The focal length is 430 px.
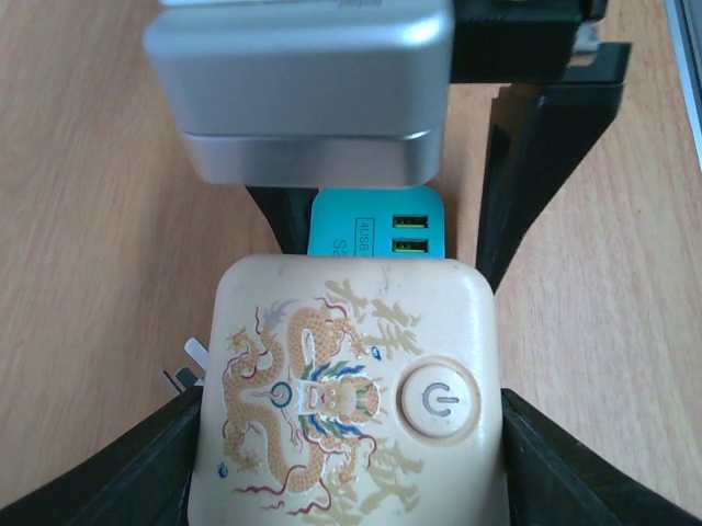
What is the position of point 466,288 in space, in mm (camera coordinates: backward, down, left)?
(-85, 6, -23)

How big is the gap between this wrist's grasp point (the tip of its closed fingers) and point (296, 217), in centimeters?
7.4

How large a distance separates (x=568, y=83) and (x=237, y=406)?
103 mm

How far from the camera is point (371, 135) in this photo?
6.1 centimetres

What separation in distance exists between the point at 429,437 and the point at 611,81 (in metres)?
0.09

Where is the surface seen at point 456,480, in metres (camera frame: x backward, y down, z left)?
(-0.073, 0.038, -0.019)

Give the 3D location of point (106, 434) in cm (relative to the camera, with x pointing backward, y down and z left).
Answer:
(-17.6, 7.2, 10.0)

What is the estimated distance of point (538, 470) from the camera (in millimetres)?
72

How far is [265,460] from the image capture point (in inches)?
2.96

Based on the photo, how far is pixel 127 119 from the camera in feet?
0.75

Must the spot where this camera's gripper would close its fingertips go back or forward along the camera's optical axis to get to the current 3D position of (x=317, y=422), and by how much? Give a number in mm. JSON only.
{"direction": "back", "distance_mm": 19}

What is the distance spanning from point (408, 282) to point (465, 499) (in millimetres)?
39

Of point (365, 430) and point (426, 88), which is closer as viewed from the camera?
point (426, 88)

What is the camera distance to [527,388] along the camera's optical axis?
0.570 ft

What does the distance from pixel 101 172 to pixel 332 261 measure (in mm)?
185

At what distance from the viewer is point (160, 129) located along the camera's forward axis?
22.5cm

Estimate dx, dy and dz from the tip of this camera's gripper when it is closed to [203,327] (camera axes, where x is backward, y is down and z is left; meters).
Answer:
(-0.094, -0.004, 0.064)

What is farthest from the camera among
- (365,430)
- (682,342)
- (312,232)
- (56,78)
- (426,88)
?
(56,78)

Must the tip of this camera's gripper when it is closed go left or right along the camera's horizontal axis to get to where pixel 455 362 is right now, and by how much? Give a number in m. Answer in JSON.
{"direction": "right", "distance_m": 0.019}

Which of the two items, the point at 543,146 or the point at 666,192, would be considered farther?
the point at 666,192

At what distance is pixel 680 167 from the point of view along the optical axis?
203mm

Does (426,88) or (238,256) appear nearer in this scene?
(426,88)

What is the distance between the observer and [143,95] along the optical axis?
233 mm

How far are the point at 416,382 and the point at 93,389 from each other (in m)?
0.16

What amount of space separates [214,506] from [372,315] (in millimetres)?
44

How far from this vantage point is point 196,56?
2.19 inches

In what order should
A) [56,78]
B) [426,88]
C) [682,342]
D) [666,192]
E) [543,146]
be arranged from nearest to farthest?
[426,88] → [543,146] → [682,342] → [666,192] → [56,78]
